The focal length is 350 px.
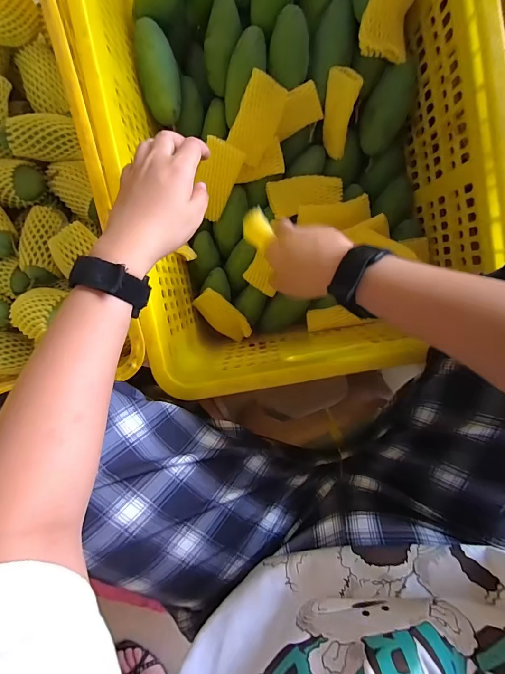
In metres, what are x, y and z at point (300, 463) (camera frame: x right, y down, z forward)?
(0.054, 0.149, 0.438)

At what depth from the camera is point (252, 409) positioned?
0.699 m

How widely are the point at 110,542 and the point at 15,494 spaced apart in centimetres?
10.8

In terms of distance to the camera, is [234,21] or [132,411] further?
[234,21]

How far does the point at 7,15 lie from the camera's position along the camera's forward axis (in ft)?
1.407

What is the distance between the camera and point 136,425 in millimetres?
319

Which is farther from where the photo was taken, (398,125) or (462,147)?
(398,125)

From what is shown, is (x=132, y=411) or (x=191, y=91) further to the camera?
(x=191, y=91)

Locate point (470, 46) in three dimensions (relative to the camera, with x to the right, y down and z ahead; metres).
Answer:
(0.218, -0.294, 0.358)

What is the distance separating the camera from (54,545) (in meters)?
0.206

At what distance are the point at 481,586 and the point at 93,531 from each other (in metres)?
0.285

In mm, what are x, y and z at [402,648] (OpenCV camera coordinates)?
(72, 152, 190)

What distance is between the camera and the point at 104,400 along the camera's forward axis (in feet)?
0.825

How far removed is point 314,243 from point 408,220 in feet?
0.959

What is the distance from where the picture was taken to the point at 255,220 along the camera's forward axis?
1.417ft

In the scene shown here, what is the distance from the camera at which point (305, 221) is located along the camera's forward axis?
1.797 feet

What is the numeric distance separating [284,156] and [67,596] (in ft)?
1.907

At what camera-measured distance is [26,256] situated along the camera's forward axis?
0.475 m

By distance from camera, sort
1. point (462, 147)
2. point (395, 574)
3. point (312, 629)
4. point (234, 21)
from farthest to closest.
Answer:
1. point (234, 21)
2. point (462, 147)
3. point (395, 574)
4. point (312, 629)

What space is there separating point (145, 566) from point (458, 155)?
0.542 metres

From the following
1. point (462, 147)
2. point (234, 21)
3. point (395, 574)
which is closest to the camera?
point (395, 574)

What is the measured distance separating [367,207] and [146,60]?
1.253ft

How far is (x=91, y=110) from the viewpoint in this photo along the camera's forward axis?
1.171 ft
